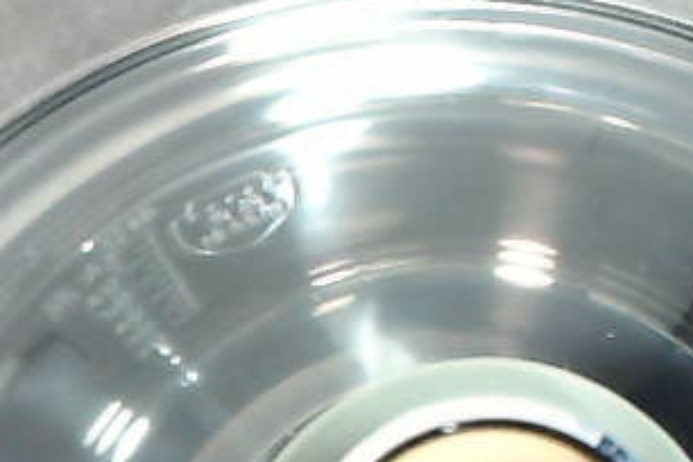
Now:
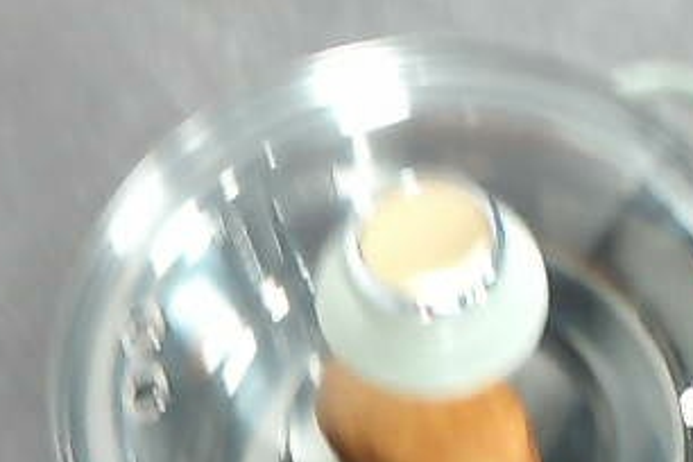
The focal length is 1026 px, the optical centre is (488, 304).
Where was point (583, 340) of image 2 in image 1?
hidden
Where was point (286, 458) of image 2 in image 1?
out of view
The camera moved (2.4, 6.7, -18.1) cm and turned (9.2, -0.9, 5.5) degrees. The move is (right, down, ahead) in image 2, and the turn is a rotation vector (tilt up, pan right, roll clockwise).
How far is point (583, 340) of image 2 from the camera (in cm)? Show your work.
Match in image 1: hidden, so can't triangulate
Estimated depth ~ 45.5 cm
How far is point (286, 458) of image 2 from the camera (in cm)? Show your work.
Match in image 1: out of view, so can't triangulate
Estimated depth ~ 40.7 cm
